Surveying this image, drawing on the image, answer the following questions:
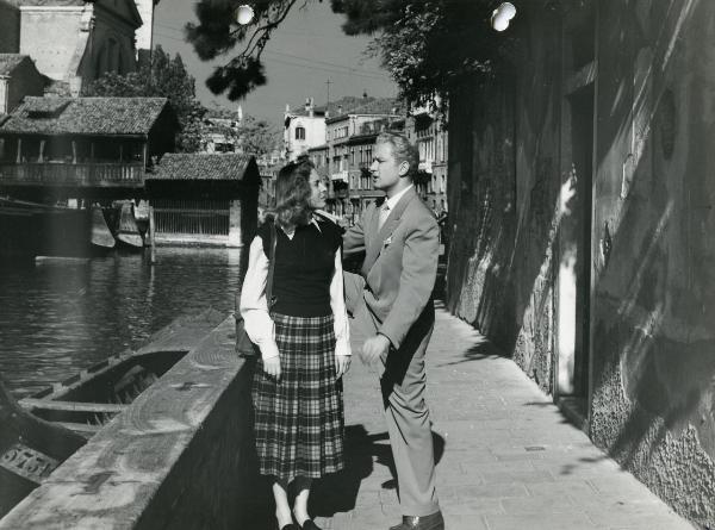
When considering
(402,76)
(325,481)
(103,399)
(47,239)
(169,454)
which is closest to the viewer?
(169,454)

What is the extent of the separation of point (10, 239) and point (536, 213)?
2729cm

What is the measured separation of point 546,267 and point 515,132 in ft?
8.03

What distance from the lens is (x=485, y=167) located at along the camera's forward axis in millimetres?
12211

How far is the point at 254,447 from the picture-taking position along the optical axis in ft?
16.9

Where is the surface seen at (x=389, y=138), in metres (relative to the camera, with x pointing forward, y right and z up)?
(4.49, 0.15, 0.60)

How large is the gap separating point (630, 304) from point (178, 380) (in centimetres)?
259

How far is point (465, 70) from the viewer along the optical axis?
11125 mm

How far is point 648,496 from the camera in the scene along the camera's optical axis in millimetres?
4922

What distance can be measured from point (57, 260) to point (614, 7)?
102 ft

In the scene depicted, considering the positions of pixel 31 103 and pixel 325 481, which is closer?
pixel 325 481

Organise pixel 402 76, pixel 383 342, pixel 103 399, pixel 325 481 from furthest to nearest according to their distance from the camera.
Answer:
pixel 402 76 → pixel 103 399 → pixel 325 481 → pixel 383 342

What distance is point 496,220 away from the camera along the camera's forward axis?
1131 cm

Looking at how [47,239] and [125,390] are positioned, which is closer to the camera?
[125,390]

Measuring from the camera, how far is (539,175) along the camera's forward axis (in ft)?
28.2

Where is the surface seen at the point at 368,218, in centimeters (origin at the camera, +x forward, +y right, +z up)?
(471, 6, 23)

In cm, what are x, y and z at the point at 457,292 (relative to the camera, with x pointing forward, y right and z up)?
(1467, 153, -42)

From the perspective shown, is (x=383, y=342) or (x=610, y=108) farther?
(x=610, y=108)

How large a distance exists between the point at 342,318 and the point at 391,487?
1351mm

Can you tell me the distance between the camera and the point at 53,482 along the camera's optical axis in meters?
2.63

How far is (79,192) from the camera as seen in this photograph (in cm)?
5297

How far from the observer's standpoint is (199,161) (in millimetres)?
54500

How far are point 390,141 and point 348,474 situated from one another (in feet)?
7.11
